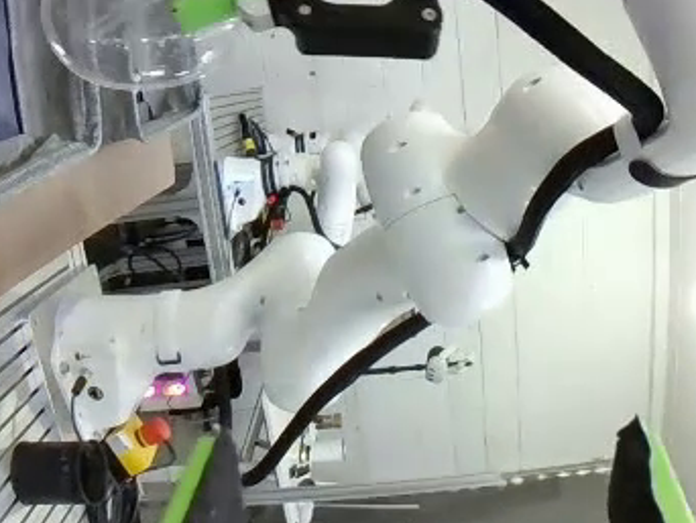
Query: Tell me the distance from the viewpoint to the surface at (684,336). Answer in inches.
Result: I'd estimate 134.2 in.
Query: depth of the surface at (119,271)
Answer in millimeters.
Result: Around 2483 mm.
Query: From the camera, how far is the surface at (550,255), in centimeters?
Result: It's about 365.5 cm away.
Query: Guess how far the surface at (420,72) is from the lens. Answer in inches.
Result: About 139.3 in from the camera.
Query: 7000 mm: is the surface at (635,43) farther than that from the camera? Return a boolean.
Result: False
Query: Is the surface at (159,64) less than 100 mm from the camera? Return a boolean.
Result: False
